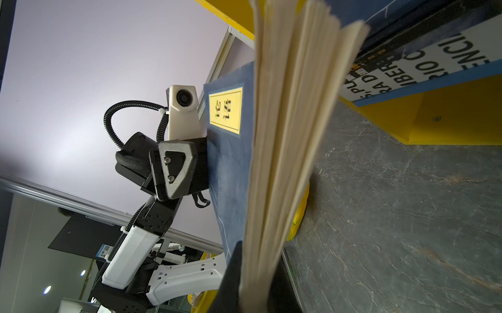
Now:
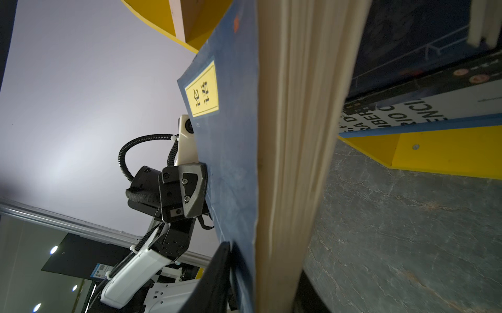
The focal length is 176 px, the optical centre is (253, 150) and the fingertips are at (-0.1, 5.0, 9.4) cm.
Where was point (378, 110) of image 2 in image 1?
[404, 60]
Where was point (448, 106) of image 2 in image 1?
[493, 41]
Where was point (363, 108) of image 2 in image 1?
[387, 58]
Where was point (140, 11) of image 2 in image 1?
out of view
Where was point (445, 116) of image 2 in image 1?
[487, 58]
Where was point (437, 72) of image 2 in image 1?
out of view
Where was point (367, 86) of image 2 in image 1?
[397, 16]
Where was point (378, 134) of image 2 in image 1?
[400, 96]
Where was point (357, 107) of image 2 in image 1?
[380, 56]
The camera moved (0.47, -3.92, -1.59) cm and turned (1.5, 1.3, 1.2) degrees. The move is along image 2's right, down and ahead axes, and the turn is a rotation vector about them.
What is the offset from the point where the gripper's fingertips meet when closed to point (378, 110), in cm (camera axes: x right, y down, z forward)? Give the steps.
Same point in image 1: (404, 60)
Lens distortion: small
Corrected for the turn = (404, 60) rotated by (-1.5, -1.3, -1.2) degrees = (394, 64)
Disparity in y = 64 − 110 = -46 px
Pixels from centre = 64 − 150 = -86 px
Depth = (focal length × move down − pixels from centre × move ahead) ÷ disparity = (176 × (-3.92) − (-86) × (-1.59)) ÷ (-46) = (-689.92 − 136.74) ÷ (-46) = -826.66 ÷ (-46) = 18.0 cm
Right of the camera ≈ 12.8 cm
Down from the camera ≈ -3.9 cm
From the fingertips = (right, down, depth) − fingertips = (12.8, -3.9, 18.0) − (-0.1, 5.0, 9.4) = (12.9, -8.9, 8.6) cm
If I closed now, would that point be between the fingertips? no
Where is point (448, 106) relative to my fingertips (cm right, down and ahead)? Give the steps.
Same point in image 1: (493, 41)
Lens distortion: small
Corrected for the turn = (493, 41) rotated by (-1.5, -1.3, -1.2) degrees = (476, 46)
Disparity in y = 46 − 106 = -60 px
Pixels from centre = 46 − 150 = -104 px
Depth = (focal length × move down − pixels from centre × move ahead) ÷ disparity = (176 × (-3.92) − (-104) × (-1.59)) ÷ (-60) = (-689.92 − 165.36) ÷ (-60) = -855.28 ÷ (-60) = 14.3 cm
Right of the camera ≈ 15.9 cm
Down from the camera ≈ -3.3 cm
From the fingertips = (right, down, depth) − fingertips = (15.9, -3.3, 14.3) − (-0.1, 5.0, 9.4) = (16.0, -8.3, 4.9) cm
If I closed now, would that point be between the fingertips? no
